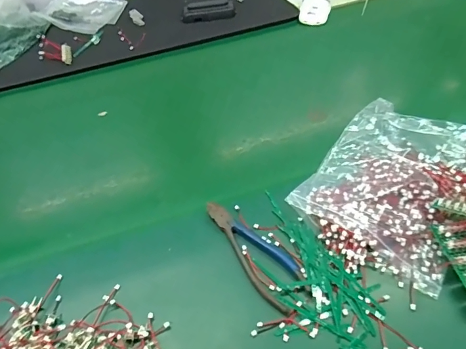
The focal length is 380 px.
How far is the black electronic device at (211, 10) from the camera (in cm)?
78.9
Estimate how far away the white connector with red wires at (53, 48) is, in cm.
74.2
